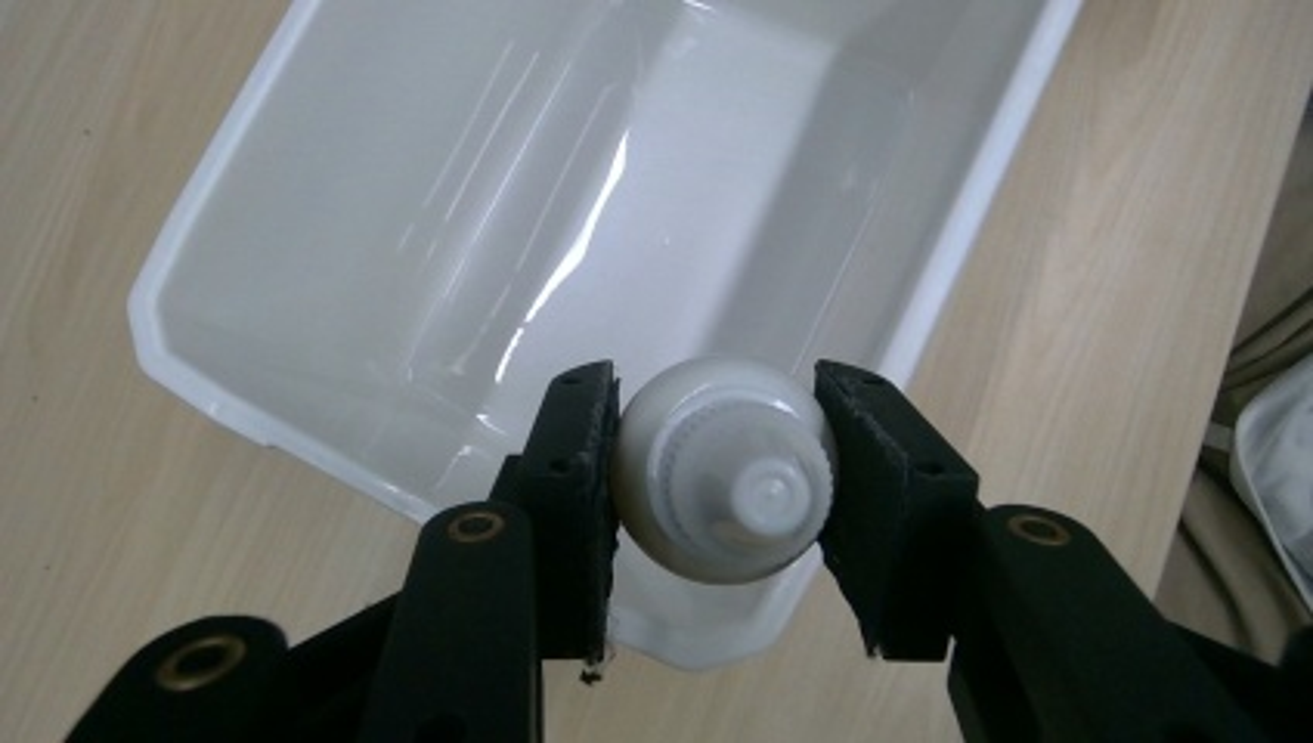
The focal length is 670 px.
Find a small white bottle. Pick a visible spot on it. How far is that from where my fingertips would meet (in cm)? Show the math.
Where the fingertips would meet: pixel (717, 410), depth ≈ 11.2 cm
Small white bottle: pixel (726, 487), depth ≈ 8.0 cm
Ahead = object depth - fingertip depth = 8.0 - 11.2 = -3.2 cm
Right of the fingertips ≈ -0.2 cm
Down from the fingertips ≈ 0.7 cm
Total distance = √(ahead² + right² + down²) = √((-3.2)² + (-0.2)² + 0.7²) = 3.3 cm
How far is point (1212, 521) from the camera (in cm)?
33.5
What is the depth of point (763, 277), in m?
0.28
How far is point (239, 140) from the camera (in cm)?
16.6
